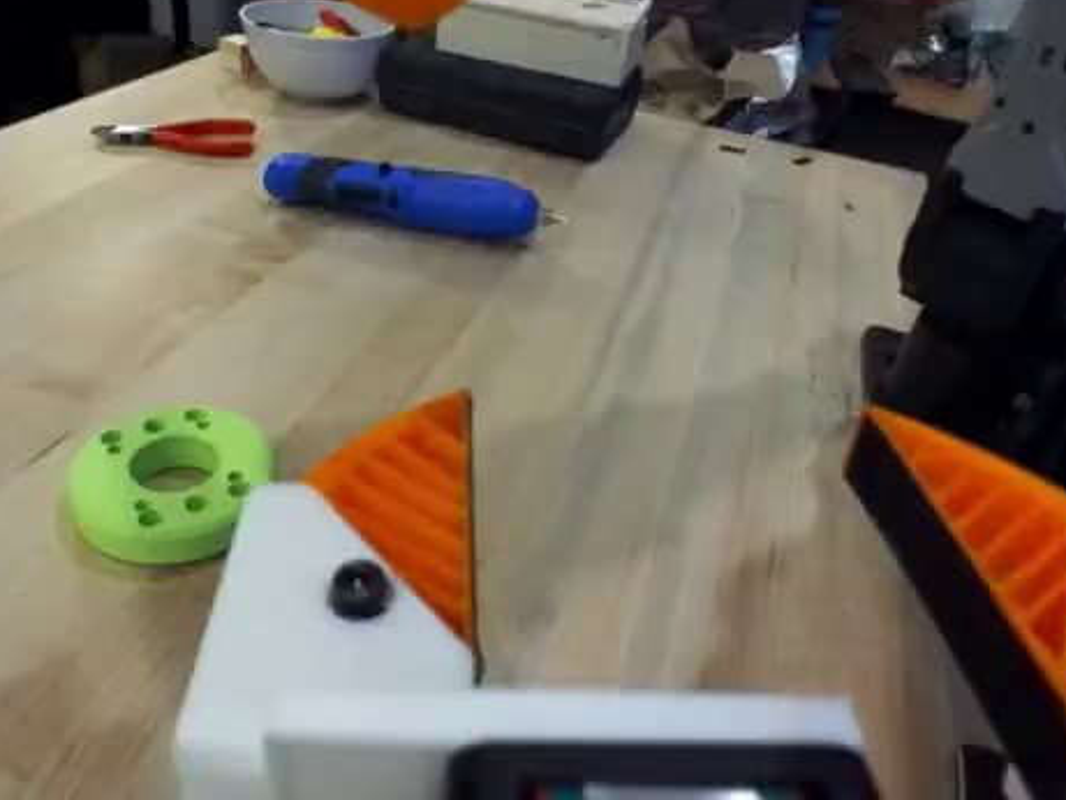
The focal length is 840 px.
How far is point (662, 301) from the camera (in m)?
0.587
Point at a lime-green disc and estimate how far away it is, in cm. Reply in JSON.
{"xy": [172, 465], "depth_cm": 39.4}
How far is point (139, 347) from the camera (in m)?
0.474
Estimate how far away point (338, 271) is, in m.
0.570
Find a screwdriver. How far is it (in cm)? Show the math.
Pixel: (468, 206)
Edge pixels: (263, 178), (561, 218)
Size in pixels = sqrt((561 - 263)^2 + (218 - 178)^2) = 301 px
Real size: about 23.4 cm
Depth = focal length * real size / size in pixels = 840 * 23.4 / 301 = 65.3 cm
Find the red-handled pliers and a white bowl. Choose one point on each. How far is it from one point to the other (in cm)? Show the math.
Red-handled pliers: at (190, 137), depth: about 72.3 cm
White bowl: at (315, 68), depth: about 79.7 cm
Difference in the image plane: about 12.9 cm
Depth difference = 79.7 - 72.3 = 7.4 cm
Distance = sqrt(difference in the image plane^2 + depth difference^2) = sqrt(12.9^2 + 7.4^2) = 14.9 cm
